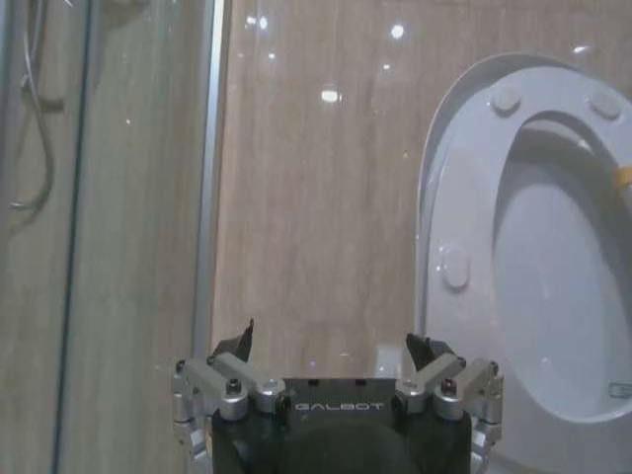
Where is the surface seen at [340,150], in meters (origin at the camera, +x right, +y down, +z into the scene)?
(0.052, -0.168, 0.769)

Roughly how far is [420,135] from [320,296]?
37.2cm

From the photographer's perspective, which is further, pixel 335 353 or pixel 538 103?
pixel 335 353

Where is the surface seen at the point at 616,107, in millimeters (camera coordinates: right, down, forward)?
(393, -136, 421)

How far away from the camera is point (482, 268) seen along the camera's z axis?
37.2 cm

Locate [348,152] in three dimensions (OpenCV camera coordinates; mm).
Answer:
(71, -164, 768)

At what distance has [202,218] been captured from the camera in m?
0.74

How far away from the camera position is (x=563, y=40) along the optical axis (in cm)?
76.1

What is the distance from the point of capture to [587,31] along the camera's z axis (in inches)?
29.90

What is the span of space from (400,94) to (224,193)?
1.503 ft

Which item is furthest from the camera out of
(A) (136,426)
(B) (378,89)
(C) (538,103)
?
(B) (378,89)

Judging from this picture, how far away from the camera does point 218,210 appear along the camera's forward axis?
773 mm

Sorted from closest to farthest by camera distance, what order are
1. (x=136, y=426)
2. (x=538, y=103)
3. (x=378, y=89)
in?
1. (x=538, y=103)
2. (x=136, y=426)
3. (x=378, y=89)

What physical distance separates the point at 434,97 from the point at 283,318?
532 millimetres

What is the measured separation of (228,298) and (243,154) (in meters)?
0.26

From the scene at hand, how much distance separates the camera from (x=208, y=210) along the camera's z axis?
2.438 feet

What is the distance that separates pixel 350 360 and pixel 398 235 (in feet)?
0.81

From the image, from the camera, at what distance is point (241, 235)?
0.77 metres

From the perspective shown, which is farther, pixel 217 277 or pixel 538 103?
pixel 217 277

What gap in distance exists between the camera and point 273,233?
2.509 ft

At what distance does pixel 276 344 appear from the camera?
2.471ft

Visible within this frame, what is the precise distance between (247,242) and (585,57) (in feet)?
2.85
